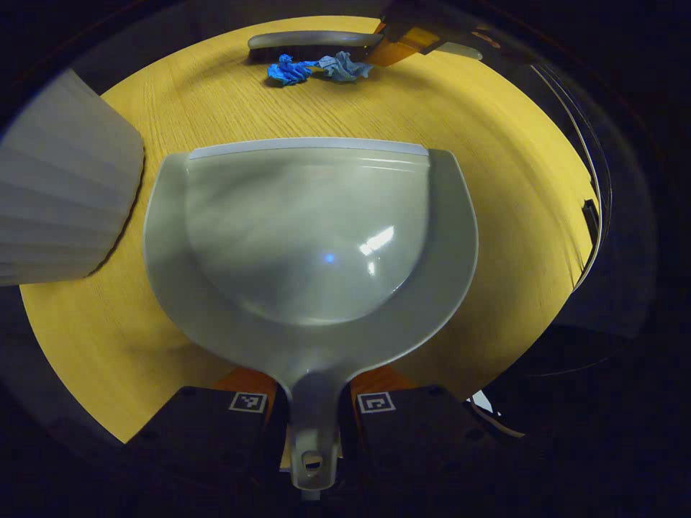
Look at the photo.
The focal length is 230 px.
At which pixel can you see the grey plastic dustpan, and how far away, in centimeters?
x=311, y=237, 13.3 cm
